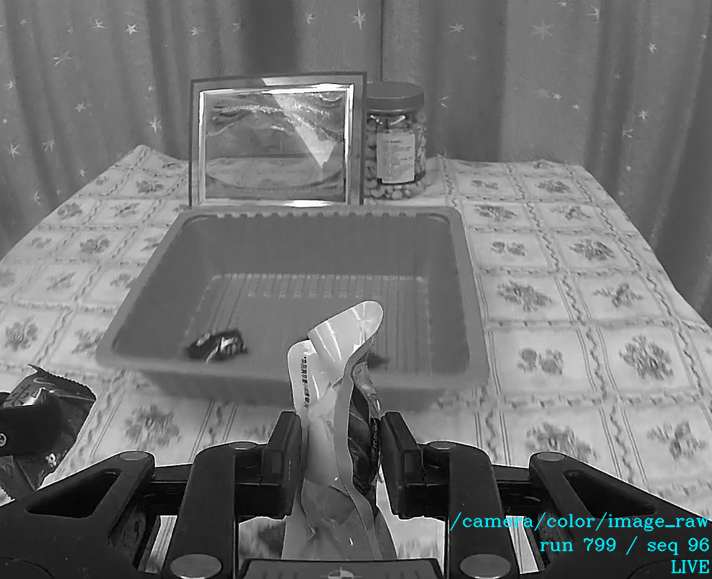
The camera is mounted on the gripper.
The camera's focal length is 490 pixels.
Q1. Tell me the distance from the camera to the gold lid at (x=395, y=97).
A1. 57 cm

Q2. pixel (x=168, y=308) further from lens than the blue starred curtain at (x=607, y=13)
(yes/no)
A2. no

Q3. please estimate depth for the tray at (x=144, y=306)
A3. 38 cm

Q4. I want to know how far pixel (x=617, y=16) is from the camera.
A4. 65 cm

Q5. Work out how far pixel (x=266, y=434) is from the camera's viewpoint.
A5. 34 cm

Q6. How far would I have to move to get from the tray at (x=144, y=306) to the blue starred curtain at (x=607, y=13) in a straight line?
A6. 76 cm

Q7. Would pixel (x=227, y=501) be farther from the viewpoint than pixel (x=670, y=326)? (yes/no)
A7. no

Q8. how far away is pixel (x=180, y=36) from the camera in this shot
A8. 70 cm

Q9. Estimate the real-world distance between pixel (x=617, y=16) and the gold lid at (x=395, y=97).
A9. 45 cm

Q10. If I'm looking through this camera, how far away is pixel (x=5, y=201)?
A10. 92 cm

